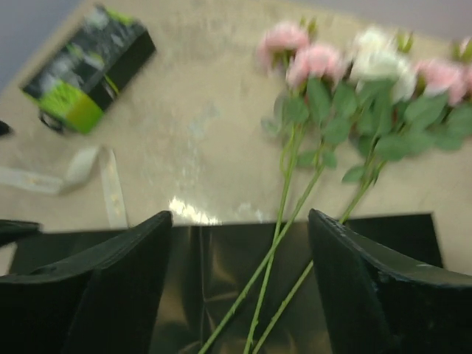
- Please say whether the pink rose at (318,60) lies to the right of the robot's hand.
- yes
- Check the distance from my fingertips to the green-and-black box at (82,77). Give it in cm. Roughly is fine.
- 37 cm
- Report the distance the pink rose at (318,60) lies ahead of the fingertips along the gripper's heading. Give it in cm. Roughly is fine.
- 26 cm
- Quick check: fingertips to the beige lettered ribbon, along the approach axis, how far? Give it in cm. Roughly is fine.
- 19 cm
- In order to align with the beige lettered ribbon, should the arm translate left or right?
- left
